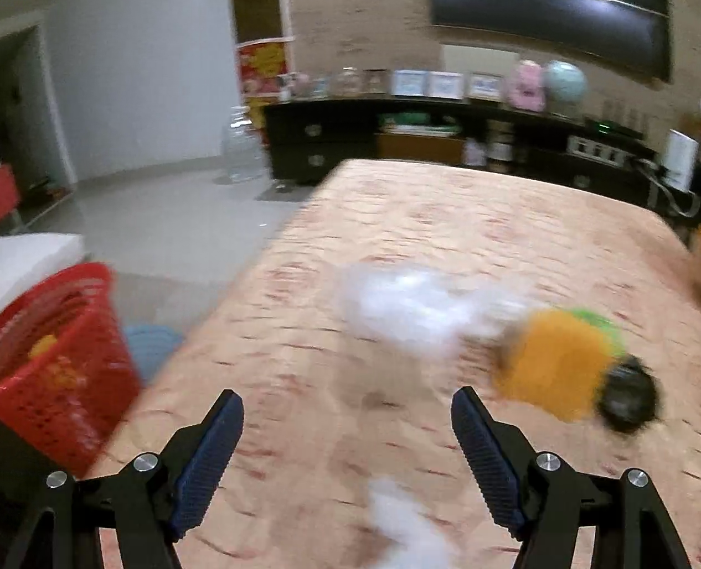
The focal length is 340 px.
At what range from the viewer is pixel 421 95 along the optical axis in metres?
1.19

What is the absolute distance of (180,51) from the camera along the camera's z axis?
1.62 metres

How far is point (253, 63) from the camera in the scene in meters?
1.59

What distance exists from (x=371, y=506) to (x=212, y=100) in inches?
90.05

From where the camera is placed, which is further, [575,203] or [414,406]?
[575,203]

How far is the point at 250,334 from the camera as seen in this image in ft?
0.91

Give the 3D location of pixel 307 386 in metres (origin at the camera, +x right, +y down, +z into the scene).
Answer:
(-0.031, 0.072, 0.233)

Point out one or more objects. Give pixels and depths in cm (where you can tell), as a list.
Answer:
- clear plastic bag (412, 304)
- rose-patterned table (462, 210): 44.7 cm
- orange foam net (550, 365)
- white crumpled wad (417, 553): 13.5 cm
- basket (52, 365)

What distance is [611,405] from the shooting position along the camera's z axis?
164mm

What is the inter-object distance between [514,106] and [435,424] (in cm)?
132.3

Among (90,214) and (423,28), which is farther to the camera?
(90,214)

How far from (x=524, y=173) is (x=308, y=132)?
0.90m

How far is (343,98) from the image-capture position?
1.24m

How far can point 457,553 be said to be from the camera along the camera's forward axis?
5.24 inches

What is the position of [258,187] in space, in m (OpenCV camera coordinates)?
(-0.475, -0.513, 1.695)

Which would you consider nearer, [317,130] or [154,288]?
[154,288]

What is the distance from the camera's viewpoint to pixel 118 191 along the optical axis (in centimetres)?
213.4

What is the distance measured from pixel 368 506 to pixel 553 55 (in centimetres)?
182.9
